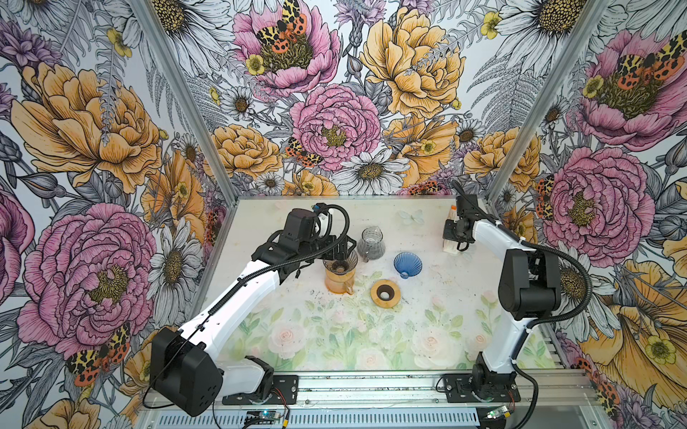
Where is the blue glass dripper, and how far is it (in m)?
(407, 264), 0.975 m
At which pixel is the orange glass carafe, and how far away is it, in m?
(335, 283), 0.894 m
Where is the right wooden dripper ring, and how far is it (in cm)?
(385, 304), 89.2 cm
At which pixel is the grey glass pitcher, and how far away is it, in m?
(374, 248), 0.989 m
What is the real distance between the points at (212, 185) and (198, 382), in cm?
89.0
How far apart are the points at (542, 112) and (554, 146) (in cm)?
13.5
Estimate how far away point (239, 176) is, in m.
1.19
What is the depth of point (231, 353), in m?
0.82
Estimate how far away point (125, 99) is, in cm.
68.2
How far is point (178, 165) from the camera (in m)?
0.89
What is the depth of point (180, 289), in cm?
90.1
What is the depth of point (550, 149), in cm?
91.7
